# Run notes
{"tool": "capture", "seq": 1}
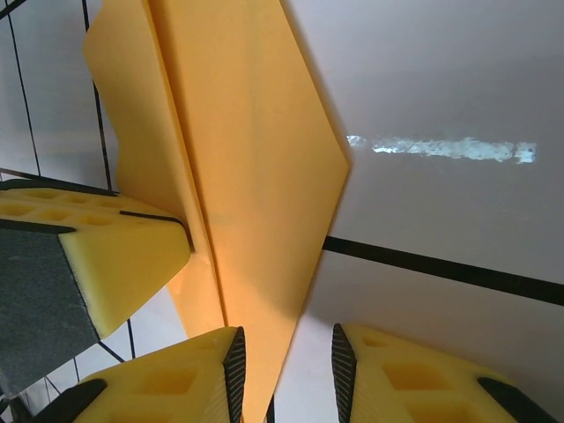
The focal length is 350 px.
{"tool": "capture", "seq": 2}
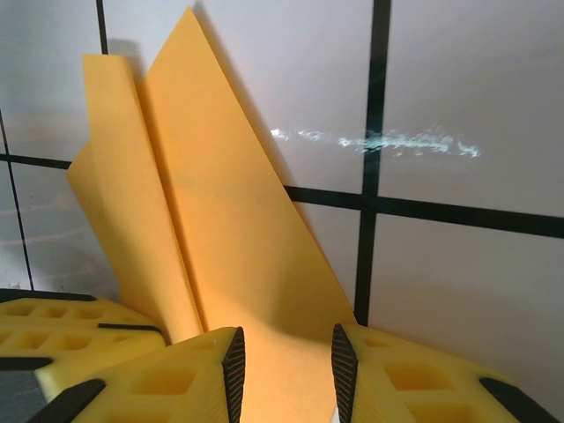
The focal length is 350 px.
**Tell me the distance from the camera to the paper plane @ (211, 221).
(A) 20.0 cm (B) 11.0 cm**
B

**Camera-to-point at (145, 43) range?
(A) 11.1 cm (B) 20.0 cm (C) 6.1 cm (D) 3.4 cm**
A

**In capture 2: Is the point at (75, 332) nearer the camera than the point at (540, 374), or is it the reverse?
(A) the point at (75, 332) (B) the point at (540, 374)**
B

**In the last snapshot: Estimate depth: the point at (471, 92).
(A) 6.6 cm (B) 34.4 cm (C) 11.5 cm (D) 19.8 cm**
A

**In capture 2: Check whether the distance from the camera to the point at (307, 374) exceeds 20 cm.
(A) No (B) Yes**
A

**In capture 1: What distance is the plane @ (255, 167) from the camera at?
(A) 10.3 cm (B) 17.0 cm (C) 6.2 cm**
A

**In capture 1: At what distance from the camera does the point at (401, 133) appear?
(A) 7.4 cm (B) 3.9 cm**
A

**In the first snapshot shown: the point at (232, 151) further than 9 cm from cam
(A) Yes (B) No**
A

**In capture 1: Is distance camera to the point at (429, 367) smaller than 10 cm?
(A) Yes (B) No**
A

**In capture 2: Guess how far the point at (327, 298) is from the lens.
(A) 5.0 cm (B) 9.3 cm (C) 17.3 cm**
B

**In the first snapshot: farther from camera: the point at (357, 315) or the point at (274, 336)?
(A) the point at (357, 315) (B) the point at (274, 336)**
B

